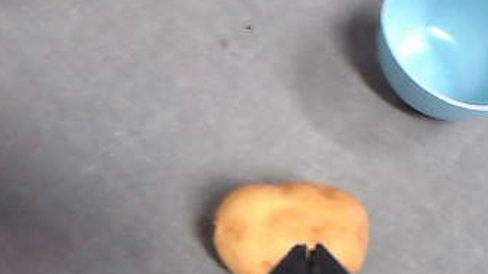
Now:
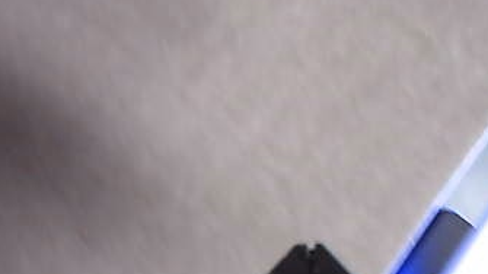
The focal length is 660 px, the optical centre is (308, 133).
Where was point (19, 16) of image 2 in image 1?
[48, 161]
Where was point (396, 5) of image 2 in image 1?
[404, 180]
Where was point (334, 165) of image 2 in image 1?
out of view
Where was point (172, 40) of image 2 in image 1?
[189, 195]
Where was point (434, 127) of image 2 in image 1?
out of view
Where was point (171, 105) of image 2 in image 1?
[180, 260]
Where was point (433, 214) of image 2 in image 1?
out of view
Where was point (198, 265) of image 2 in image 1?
out of view
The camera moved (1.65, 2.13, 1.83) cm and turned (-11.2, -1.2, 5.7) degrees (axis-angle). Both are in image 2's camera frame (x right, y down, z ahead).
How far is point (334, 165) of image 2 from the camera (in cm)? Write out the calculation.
Match in image 1: out of view, so can't triangulate
Depth ≈ 39.8 cm
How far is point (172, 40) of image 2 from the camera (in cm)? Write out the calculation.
Match in image 1: (189, 195)
Lens distortion: small
With the camera's turn undone = (189, 195) rotated by (11.2, 1.2, -5.7) degrees = (204, 77)
Disparity in y = 77 - 40 = 37 px
Pixels from centre = 77 - 133 = -56 px
Depth = (focal length × move down - pixels from centre × move ahead) / disparity = (660 × 2.13 - (-56) × 1.83) / 37 = (1405.8 - (-102.48)) / 37 = 1508.28 / 37 = 40.8 cm
